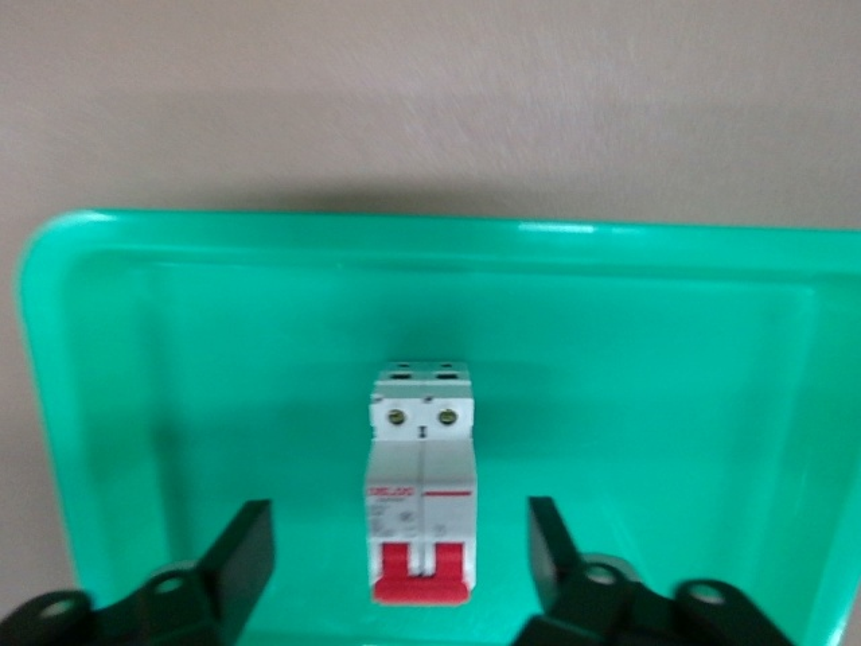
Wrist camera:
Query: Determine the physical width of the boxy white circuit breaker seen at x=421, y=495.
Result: around 3.5 cm
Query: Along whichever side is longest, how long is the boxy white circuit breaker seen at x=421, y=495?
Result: around 8.5 cm
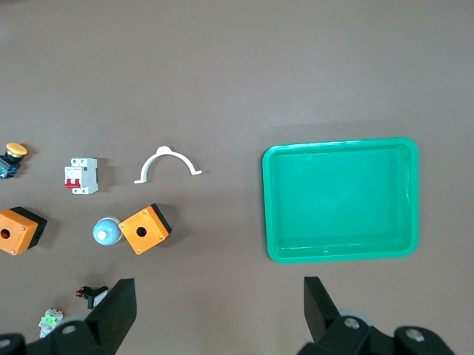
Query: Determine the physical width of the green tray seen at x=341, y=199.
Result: around 33.0 cm
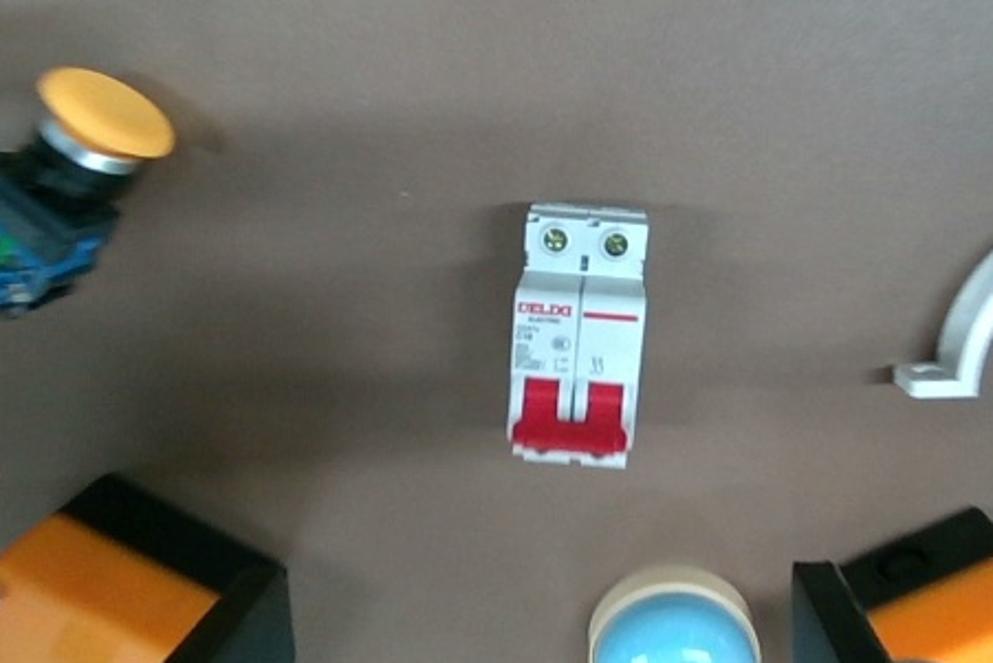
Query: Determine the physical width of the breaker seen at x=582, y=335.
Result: around 3.7 cm
